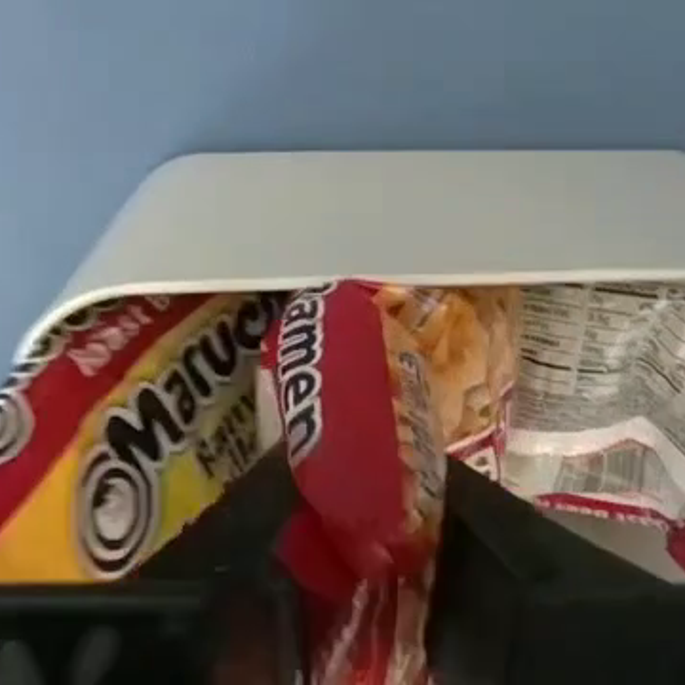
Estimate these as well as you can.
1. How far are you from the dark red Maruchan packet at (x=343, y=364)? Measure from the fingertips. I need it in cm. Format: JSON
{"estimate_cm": 3.3}
